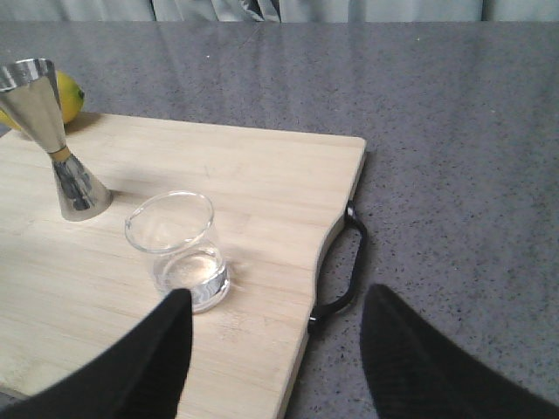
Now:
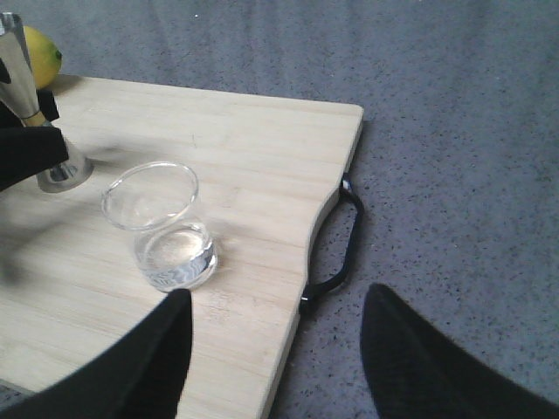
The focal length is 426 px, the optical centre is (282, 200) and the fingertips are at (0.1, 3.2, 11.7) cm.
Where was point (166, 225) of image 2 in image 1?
[183, 249]
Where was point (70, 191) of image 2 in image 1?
[91, 220]
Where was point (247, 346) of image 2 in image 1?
[259, 363]
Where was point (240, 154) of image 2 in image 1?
[251, 184]
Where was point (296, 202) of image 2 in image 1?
[304, 228]
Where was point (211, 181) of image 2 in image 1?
[224, 209]
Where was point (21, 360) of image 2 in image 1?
[46, 377]
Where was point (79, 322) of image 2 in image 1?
[101, 341]
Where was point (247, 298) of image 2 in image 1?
[258, 318]
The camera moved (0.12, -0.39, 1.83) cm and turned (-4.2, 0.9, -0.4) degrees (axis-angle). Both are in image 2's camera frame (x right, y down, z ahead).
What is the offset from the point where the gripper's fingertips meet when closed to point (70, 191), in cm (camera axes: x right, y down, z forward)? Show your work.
Same point in image 1: (91, 220)
Lens distortion: small
Without the rotation = (91, 220) rotated by (4.2, -0.9, 0.4) degrees = (83, 187)
Shift in x = 83 − 70 = 13 px
Pixels from centre = 83 − 282 = -199 px
Depth = (focal length × move right − pixels from centre × move ahead) ÷ shift = (426 × 0.12 − (-199) × 1.83) ÷ 13 = (51.12 − (-364.17)) ÷ 13 = 415.29 ÷ 13 = 31.9 cm
Right of the camera ≈ -15.7 cm
Down from the camera ≈ -0.6 cm
Offset = (right, down, depth) − fingertips = (-15.7, -0.6, 31.9) − (0.1, 3.2, 11.7) = (-15.8, -3.8, 20.2) cm
Between the fingers? no
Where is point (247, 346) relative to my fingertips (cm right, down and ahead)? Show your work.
Same point in image 1: (259, 363)
Lens distortion: small
Without the rotation = (259, 363) rotated by (4.2, -0.9, 0.4) degrees = (252, 328)
Shift in y = 328 − 346 = -18 px
Pixels from centre = 328 − 200 = 128 px
Depth = (focal length × move down − pixels from centre × move ahead) ÷ shift = (426 × (-0.39) − 128 × 1.83) ÷ (-18) = (-166.14 − 234.24) ÷ (-18) = -400.38 ÷ (-18) = 22.2 cm
Right of the camera = (x − centre x) × depth ÷ focal length = (247 − 282) × 22.2 ÷ 426 = -1.8 cm
Down from the camera = (y − centre y) × depth ÷ focal length = (346 − 200) × 22.2 ÷ 426 = 7.6 cm
Offset = (right, down, depth) − fingertips = (-1.8, 7.6, 22.2) − (0.1, 3.2, 11.7) = (-1.9, 4.4, 10.5) cm
Between the fingers? no
